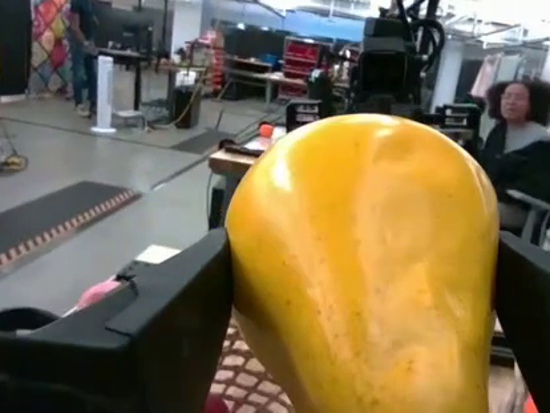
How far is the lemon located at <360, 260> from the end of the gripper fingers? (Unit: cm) 2.5 cm
